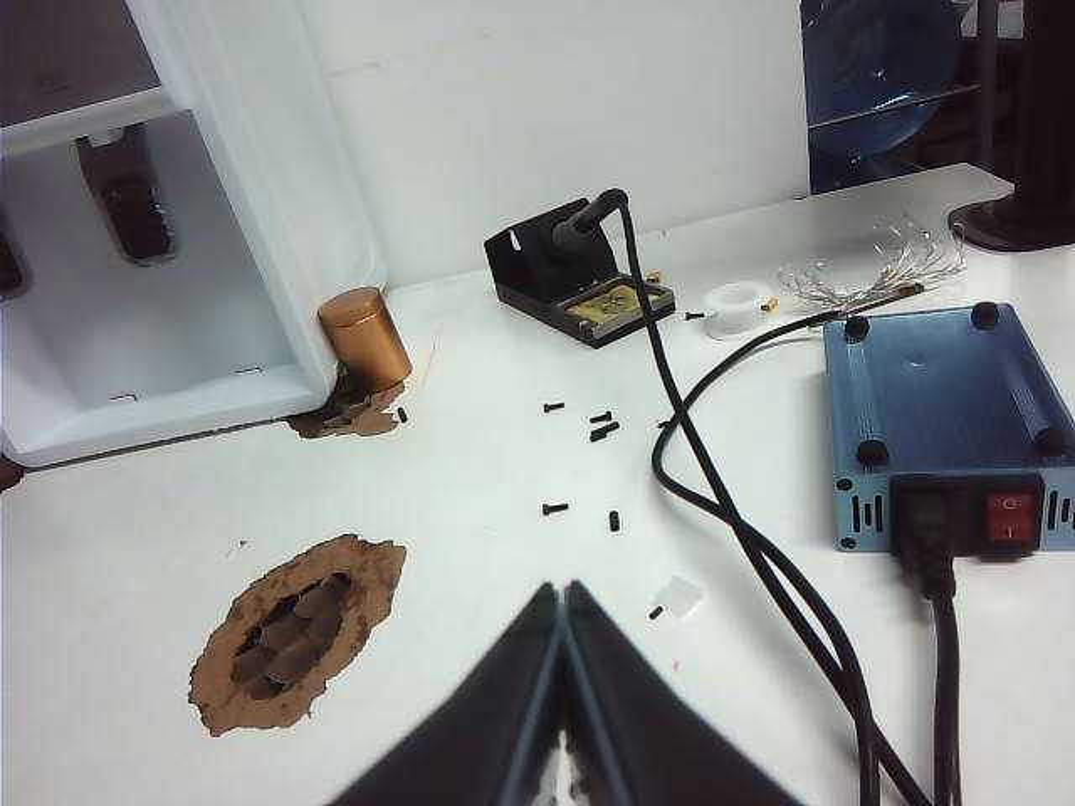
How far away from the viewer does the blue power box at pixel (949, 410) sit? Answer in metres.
Estimated at 0.329 metres.
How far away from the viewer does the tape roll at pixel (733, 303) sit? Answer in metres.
Estimated at 0.510 metres.
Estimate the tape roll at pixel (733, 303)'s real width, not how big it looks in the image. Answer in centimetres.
About 4.0 centimetres, judging by the image.
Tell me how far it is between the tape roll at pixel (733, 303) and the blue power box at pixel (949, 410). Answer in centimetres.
Around 20.0 centimetres, point to point.
